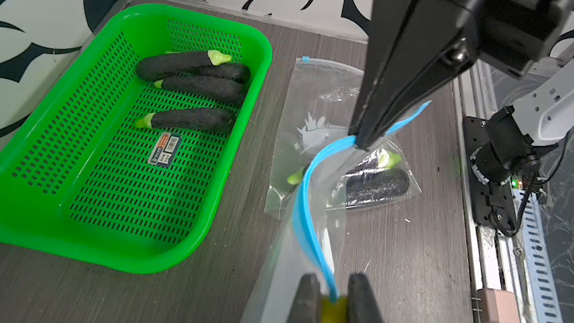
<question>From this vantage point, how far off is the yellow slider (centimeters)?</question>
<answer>about 8.2cm</answer>
